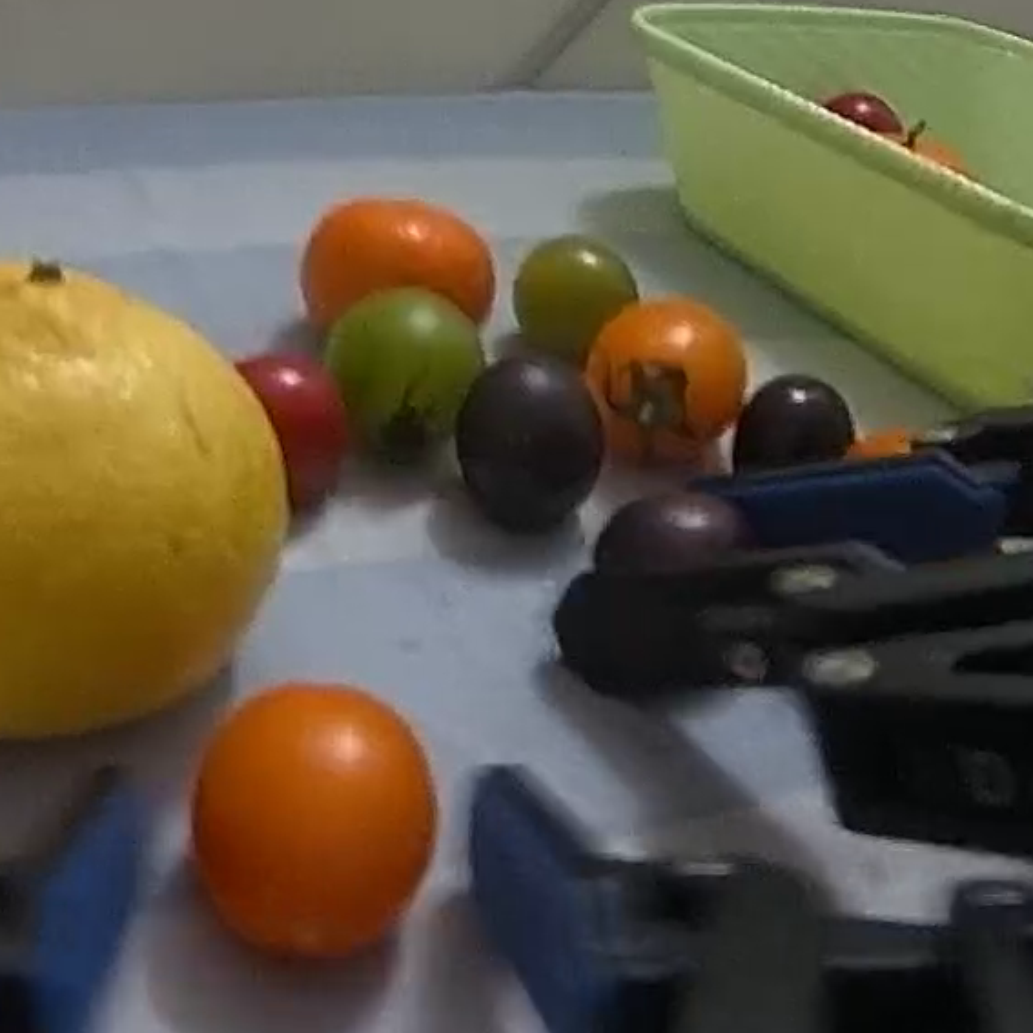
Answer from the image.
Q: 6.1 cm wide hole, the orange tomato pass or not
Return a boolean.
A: True
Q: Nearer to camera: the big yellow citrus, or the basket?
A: Depth-wise, of the big yellow citrus and the basket, the nearer is the big yellow citrus.
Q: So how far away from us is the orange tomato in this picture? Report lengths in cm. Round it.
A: The camera is separated from the orange tomato by 14 cm.
